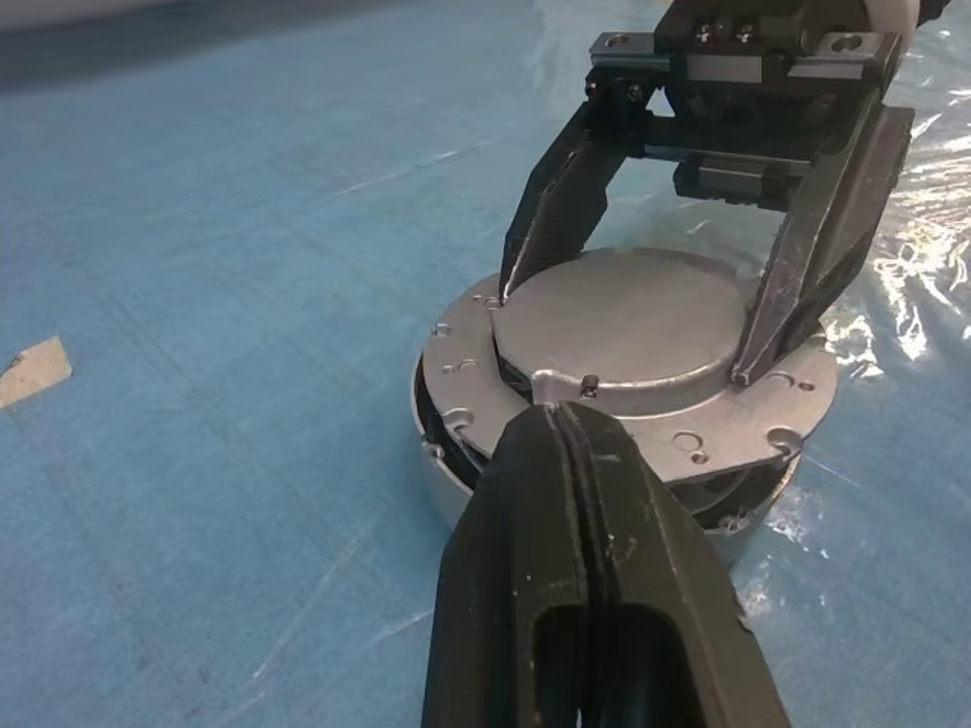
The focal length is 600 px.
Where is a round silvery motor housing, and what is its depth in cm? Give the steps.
Pixel: (622, 332)
Opposite edges: (417, 369), (819, 421)
Apparent size = sqrt((819 - 417)^2 + (421 - 369)^2) = 405 px
Physical size ≈ 8.1 cm
Distance from the camera = focal length * physical size / apparent size = 600 * 8.1 / 405 = 12.0 cm
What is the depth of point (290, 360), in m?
0.21
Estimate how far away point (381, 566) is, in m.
0.15
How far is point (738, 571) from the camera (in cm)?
14.9
